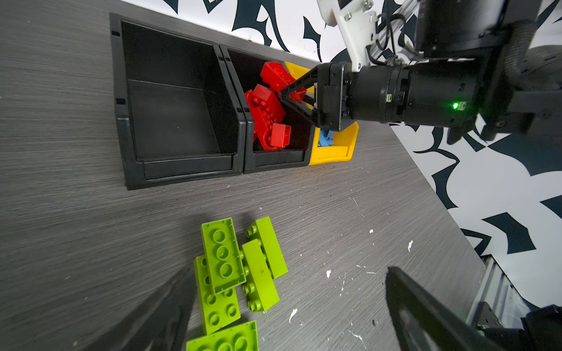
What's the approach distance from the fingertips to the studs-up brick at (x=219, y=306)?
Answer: 51 mm
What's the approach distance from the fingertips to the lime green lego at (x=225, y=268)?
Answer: 74 mm
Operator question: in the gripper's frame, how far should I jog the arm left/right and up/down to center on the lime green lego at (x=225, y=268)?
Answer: 61 mm left, 86 mm down
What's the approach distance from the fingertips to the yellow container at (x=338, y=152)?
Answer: 287 mm
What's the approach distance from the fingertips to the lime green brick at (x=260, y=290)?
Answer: 66 mm
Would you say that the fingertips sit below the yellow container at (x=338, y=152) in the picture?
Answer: yes
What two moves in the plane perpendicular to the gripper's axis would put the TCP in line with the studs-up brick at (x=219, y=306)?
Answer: 64 mm left, 107 mm down
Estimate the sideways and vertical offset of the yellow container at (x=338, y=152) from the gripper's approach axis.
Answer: 102 mm right, 57 mm down
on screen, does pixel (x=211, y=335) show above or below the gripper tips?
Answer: below
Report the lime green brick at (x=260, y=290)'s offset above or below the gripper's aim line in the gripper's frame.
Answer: 107 mm down
